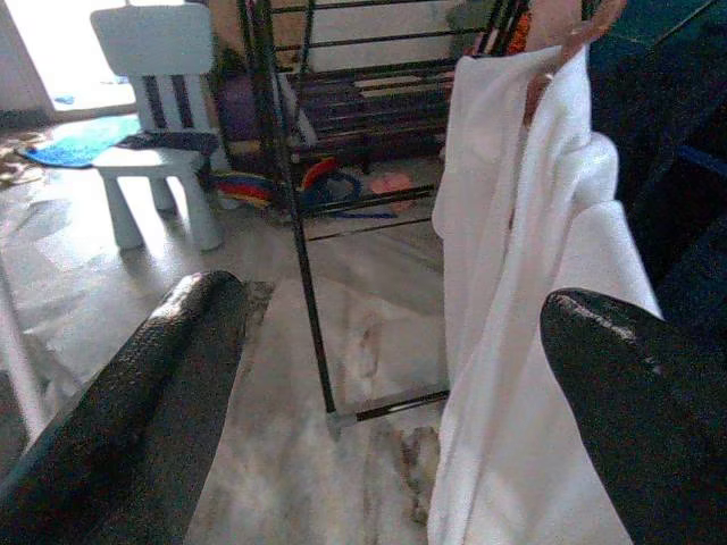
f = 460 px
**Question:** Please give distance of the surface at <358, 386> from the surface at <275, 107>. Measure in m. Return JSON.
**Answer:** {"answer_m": 0.600}

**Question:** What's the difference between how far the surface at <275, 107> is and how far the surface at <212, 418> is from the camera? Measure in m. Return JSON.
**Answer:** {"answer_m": 0.623}

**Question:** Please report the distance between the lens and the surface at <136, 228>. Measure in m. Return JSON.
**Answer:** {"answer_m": 1.395}

